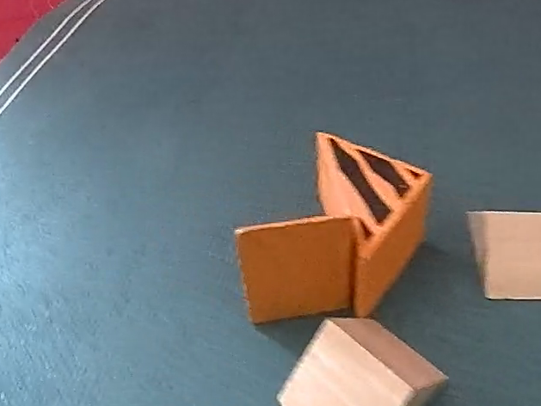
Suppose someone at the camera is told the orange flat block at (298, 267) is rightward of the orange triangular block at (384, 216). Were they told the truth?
No
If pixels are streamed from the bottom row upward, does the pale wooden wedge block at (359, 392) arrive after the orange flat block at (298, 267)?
No
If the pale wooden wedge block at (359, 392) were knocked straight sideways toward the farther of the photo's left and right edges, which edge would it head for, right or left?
Left
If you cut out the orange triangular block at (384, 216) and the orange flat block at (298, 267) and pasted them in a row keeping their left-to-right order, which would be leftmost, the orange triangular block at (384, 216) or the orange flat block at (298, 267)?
The orange flat block
